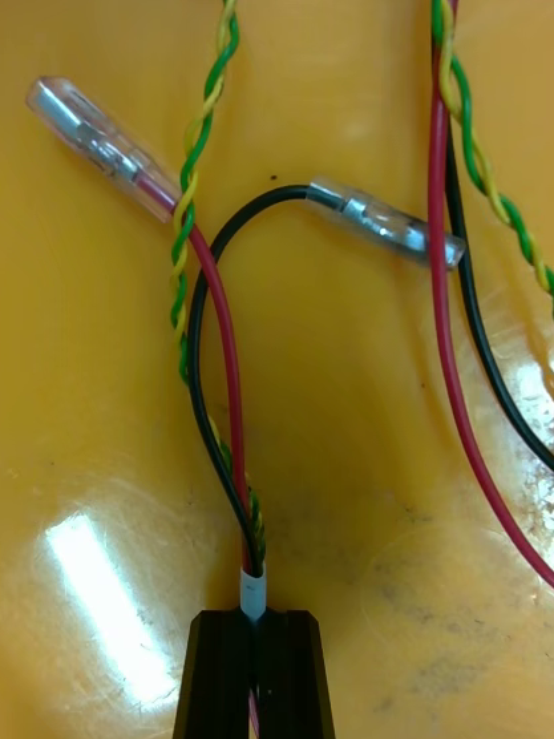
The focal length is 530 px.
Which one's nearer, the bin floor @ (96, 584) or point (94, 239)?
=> Point (94, 239)
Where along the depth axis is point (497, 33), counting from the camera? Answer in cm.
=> 6.6cm
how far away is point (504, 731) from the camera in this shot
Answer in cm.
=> 10.6cm
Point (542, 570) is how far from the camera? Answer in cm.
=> 9.1cm
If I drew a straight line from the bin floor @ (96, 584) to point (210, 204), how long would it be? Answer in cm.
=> 7.5cm
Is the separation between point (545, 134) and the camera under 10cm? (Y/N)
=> Y
